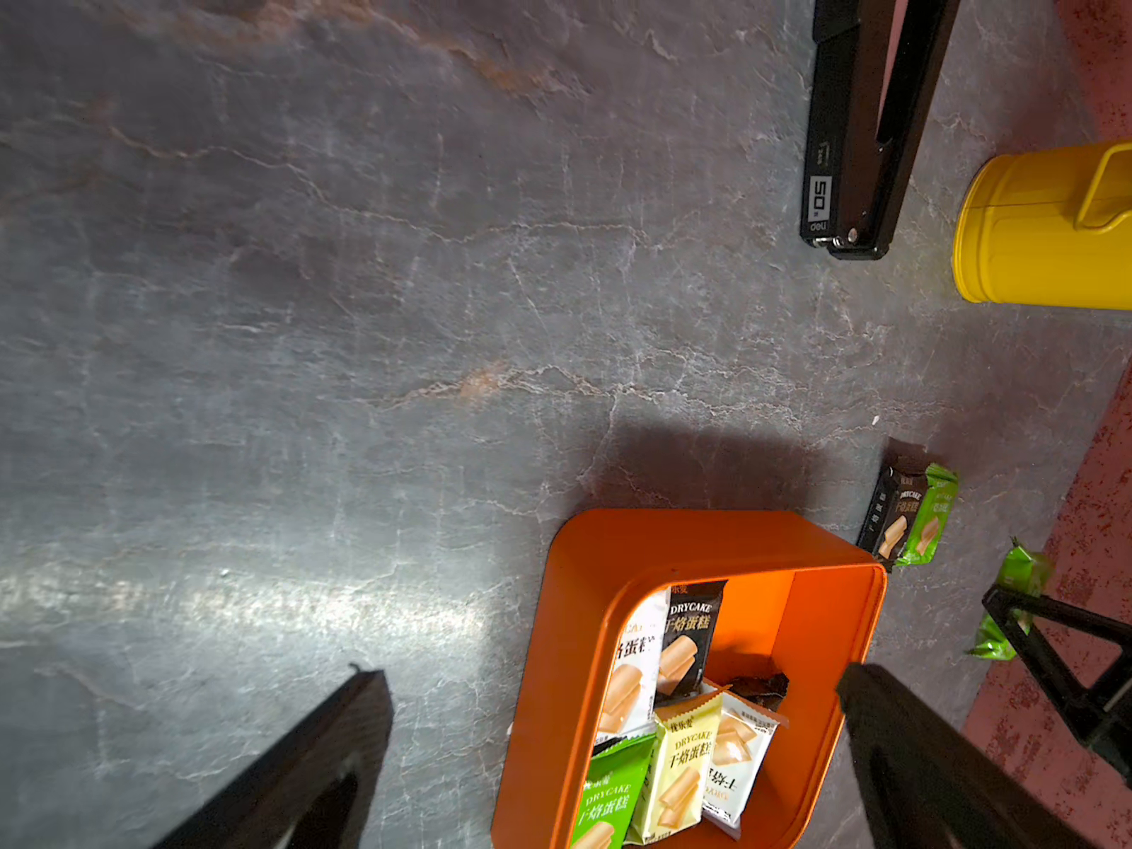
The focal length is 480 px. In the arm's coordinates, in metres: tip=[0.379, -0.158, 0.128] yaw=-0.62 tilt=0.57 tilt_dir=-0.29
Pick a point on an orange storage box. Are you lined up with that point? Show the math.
Orange storage box: at (804, 585)
Going straight down, the gripper lands at: (465, 481)
Offset right in the image ≈ 0.206 m
Offset up in the image ≈ -0.112 m
Image right, in the arm's axes = (cos(yaw), sin(yaw)) = (cos(-0.62), sin(-0.62)) = (0.814, -0.581)
Image up, in the arm's axes = (-sin(yaw), cos(yaw)) = (0.581, 0.814)
Move = offset right · image right + offset up · image up = 0.206 · (0.814, -0.581) + (-0.112) · (0.581, 0.814) = (0.103, -0.211) m
New position = tip + move = (0.379, -0.158) + (0.103, -0.211) = (0.482, -0.369) m
Length of the move = √(0.103² + (-0.211)²) = 0.235 m
Lined up (within 0.02 m)? 0.235 ≥ 0.02, so no
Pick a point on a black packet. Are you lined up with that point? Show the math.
Black packet: at (695, 599)
Going straight down, the gripper lands at: (465, 481)
Offset right in the image ≈ 0.108 m
Offset up in the image ≈ -0.082 m
Image right, in the arm's axes = (cos(yaw), sin(yaw)) = (cos(-0.62), sin(-0.62)) = (0.814, -0.581)
Image up, in the arm's axes = (-sin(yaw), cos(yaw)) = (0.581, 0.814)
Move = offset right · image right + offset up · image up = 0.108 · (0.814, -0.581) + (-0.082) · (0.581, 0.814) = (0.040, -0.129) m
New position = tip + move = (0.379, -0.158) + (0.040, -0.129) = (0.419, -0.287) m
Length of the move = √(0.040² + (-0.129)²) = 0.135 m
Lined up (within 0.02 m)? 0.135 ≥ 0.02, so no
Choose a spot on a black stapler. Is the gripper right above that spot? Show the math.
Black stapler: at (865, 125)
Going straight down, the gripper lands at: (465, 481)
Offset right in the image ≈ 0.187 m
Offset up in the image ≈ 0.134 m
Image right, in the arm's axes = (cos(yaw), sin(yaw)) = (cos(-0.62), sin(-0.62)) = (0.814, -0.581)
Image up, in the arm's axes = (-sin(yaw), cos(yaw)) = (0.581, 0.814)
Move = offset right · image right + offset up · image up = 0.187 · (0.814, -0.581) + 0.134 · (0.581, 0.814) = (0.230, 0.000) m
New position = tip + move = (0.379, -0.158) + (0.230, 0.000) = (0.609, -0.158) m
Length of the move = √(0.230² + 0.000²) = 0.230 m
Lined up (within 0.02 m)? 0.230 ≥ 0.02, so no
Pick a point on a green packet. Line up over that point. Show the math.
Green packet: at (1026, 570)
Going straight down, the gripper lands at: (465, 481)
Offset right in the image ≈ 0.318 m
Offset up in the image ≈ -0.097 m
Image right, in the arm's axes = (cos(yaw), sin(yaw)) = (cos(-0.62), sin(-0.62)) = (0.814, -0.581)
Image up, in the arm's axes = (-sin(yaw), cos(yaw)) = (0.581, 0.814)
Move = offset right · image right + offset up · image up = 0.318 · (0.814, -0.581) + (-0.097) · (0.581, 0.814) = (0.202, -0.264) m
New position = tip + move = (0.379, -0.158) + (0.202, -0.264) = (0.581, -0.422) m
Length of the move = √(0.202² + (-0.264)²) = 0.332 m
Lined up before the move (within 0.02 m)? 0.332 ≥ 0.02, so no
